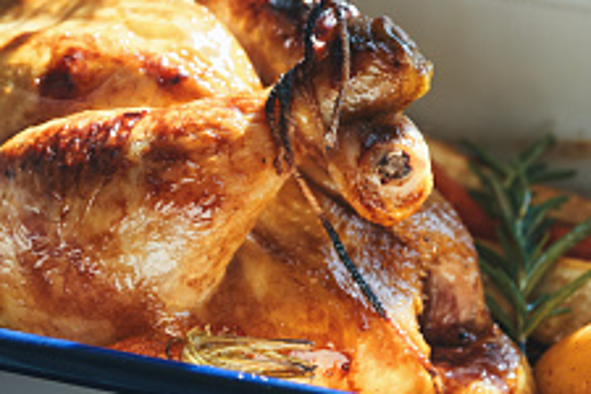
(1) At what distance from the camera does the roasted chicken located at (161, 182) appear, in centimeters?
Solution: Close to 68.9 cm.
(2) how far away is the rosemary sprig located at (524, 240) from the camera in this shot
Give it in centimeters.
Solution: Looks like 77.6 cm.
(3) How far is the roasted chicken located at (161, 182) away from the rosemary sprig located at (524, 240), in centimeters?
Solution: roughly 14.8 cm
